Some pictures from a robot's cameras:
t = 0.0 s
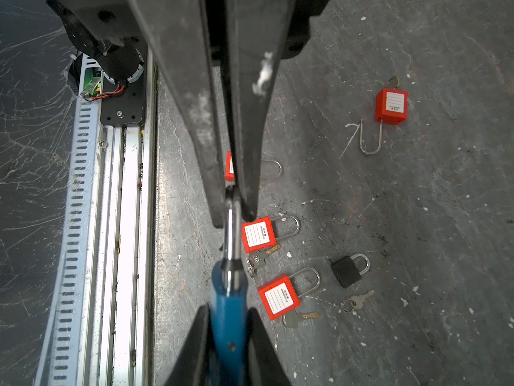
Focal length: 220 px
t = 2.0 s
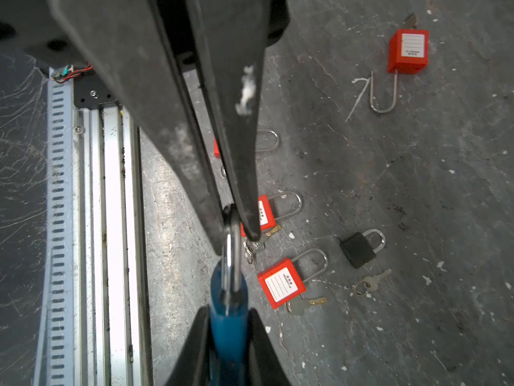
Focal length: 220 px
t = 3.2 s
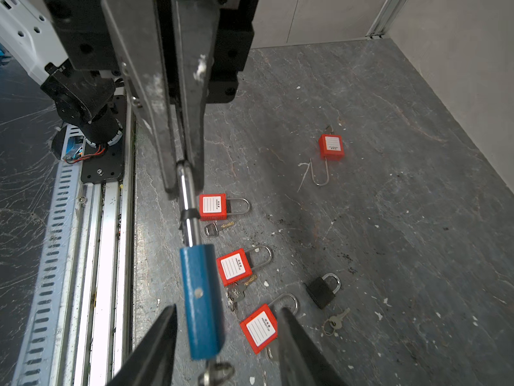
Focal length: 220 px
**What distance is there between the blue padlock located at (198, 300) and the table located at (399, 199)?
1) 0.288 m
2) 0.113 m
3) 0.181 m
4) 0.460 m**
4

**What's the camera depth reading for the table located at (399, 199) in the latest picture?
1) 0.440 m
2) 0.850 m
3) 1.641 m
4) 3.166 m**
1

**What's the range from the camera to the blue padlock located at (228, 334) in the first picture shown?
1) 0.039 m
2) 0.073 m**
2

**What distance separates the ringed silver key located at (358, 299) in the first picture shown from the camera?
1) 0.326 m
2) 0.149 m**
1

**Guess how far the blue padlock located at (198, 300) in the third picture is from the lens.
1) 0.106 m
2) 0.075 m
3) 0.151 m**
2

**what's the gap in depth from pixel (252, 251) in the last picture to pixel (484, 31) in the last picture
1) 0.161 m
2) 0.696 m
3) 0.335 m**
1

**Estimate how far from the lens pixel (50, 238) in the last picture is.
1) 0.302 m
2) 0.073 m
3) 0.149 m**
1

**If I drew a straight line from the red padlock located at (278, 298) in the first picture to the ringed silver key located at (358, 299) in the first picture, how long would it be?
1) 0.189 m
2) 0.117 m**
2

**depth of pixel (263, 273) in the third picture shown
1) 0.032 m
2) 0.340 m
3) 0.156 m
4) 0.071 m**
2

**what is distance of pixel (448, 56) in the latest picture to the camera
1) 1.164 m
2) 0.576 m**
2

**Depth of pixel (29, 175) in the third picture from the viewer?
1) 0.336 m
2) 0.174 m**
1

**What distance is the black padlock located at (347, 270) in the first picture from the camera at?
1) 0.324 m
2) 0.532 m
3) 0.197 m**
1

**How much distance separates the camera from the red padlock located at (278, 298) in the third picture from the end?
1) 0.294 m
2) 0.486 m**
1

